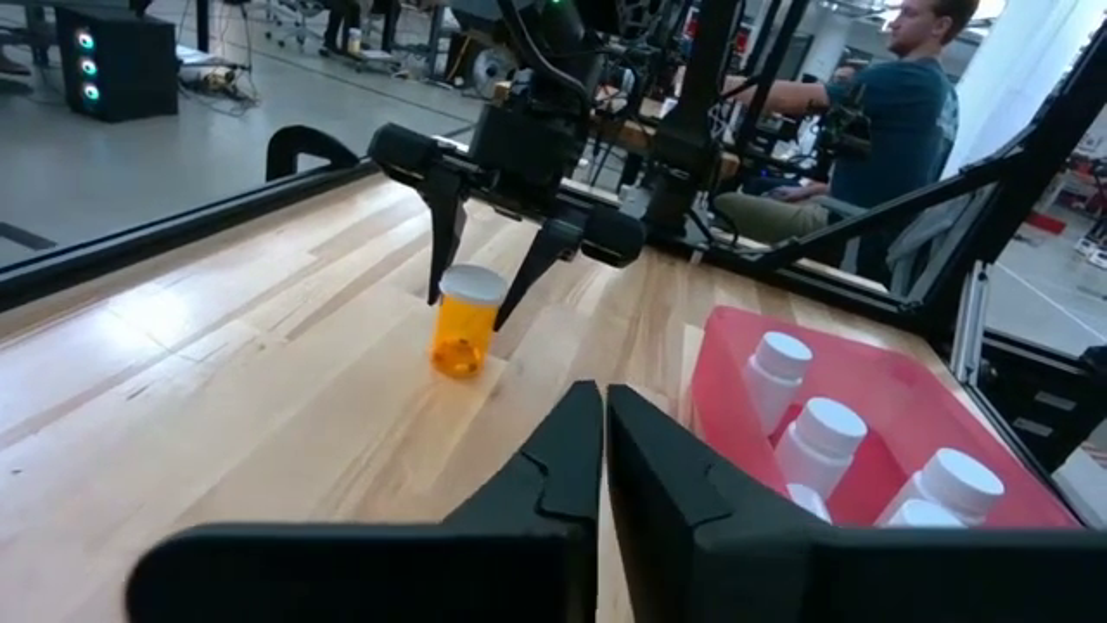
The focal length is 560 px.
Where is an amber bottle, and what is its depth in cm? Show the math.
Position in the image: (462, 324)
Opposite edges: (446, 375), (479, 267)
Size in pixels = sqrt((479 - 446)^2 + (375 - 267)^2) = 113 px
True size: about 7.8 cm
Distance = focal length * true size / size in pixels = 560 * 7.8 / 113 = 38.7 cm
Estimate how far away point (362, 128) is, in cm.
359.1
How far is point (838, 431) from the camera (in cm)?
32.1
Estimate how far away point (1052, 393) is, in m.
0.70
